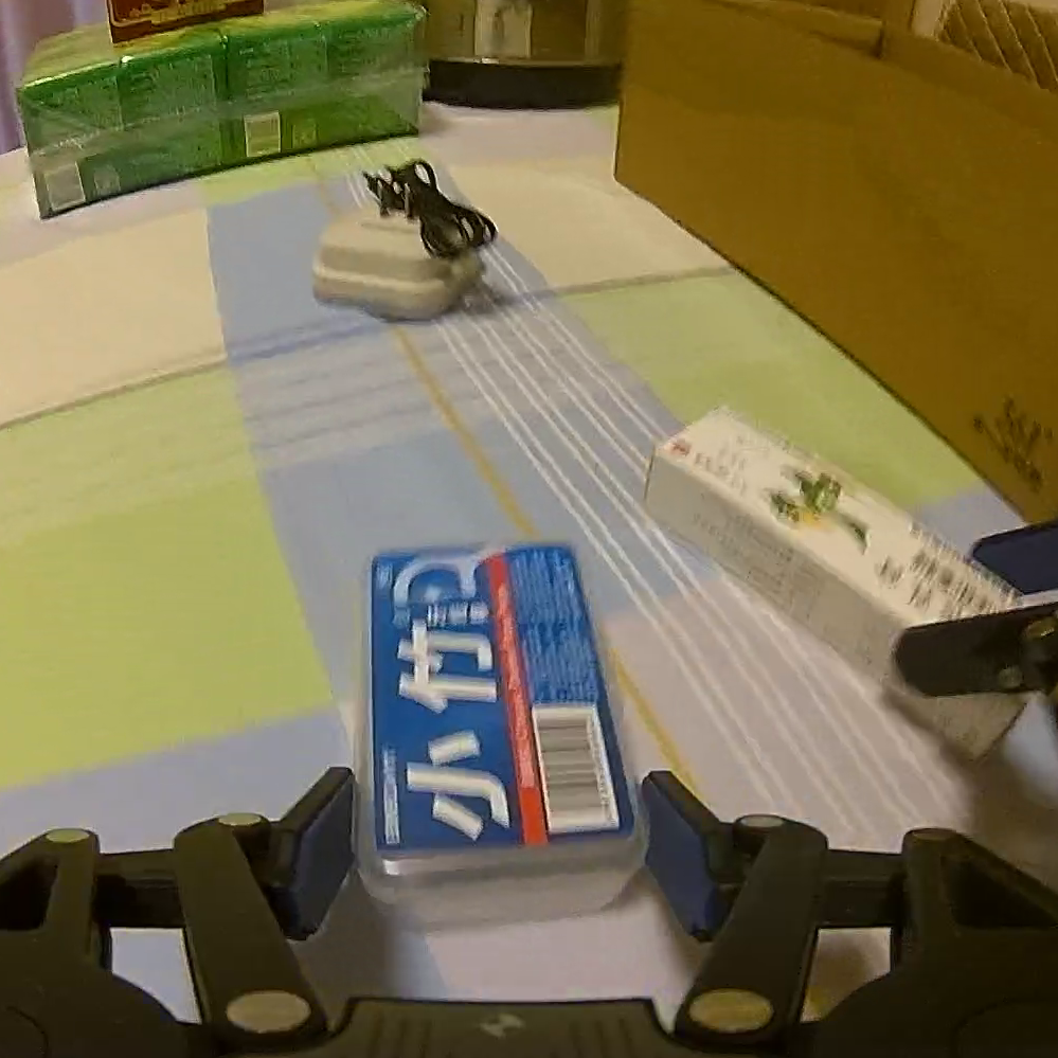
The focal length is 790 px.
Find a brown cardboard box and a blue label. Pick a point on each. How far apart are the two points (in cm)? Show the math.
Brown cardboard box: pixel (1012, 261), depth ≈ 21.1 cm
Blue label: pixel (489, 705), depth ≈ 14.8 cm
Offset across the image ≈ 22.2 cm
Depth offset = 21.1 - 14.8 = 6.3 cm
Straight-line distance = √(offset across the image² + depth offset²) = √(22.2² + 6.3²) = 23.1 cm
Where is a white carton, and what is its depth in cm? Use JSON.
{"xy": [789, 524], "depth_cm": 20.1}
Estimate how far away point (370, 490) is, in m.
0.244
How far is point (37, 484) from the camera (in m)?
0.242
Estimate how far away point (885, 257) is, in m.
0.268
